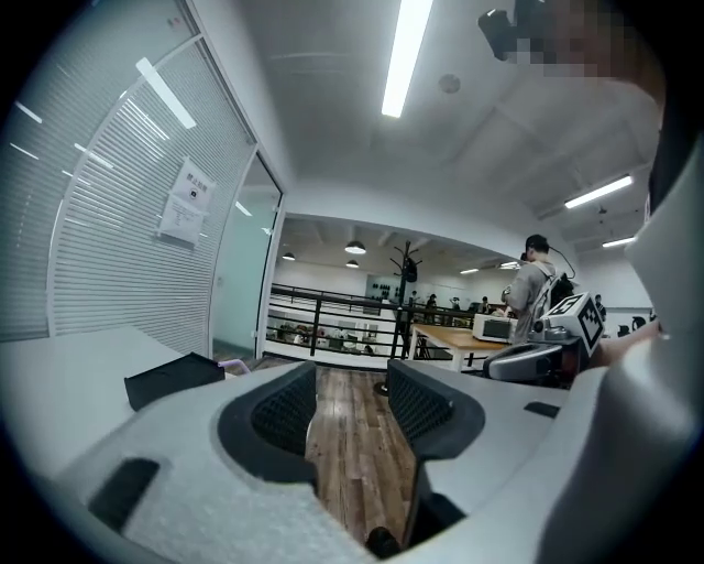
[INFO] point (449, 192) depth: 8.2 ft
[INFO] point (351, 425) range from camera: 3.7 ft
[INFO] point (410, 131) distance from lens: 6.7 ft
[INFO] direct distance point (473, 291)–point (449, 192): 9.9 ft
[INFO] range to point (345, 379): 6.3 ft
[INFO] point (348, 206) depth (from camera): 7.8 ft
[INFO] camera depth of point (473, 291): 13.4 ft
